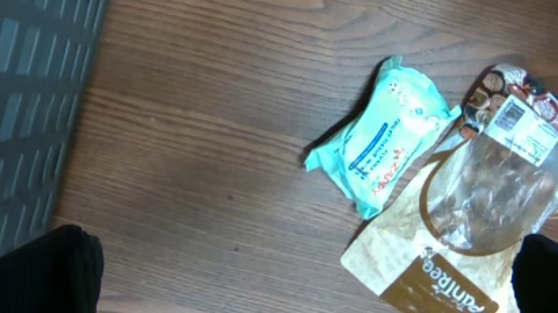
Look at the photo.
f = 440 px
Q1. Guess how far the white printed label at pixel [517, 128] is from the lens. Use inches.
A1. 13.9 inches

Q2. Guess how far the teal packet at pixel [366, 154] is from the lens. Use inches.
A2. 13.9 inches

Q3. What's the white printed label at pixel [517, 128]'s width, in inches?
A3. 1.9 inches

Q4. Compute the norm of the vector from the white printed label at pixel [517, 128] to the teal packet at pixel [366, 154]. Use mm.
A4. 124 millimeters

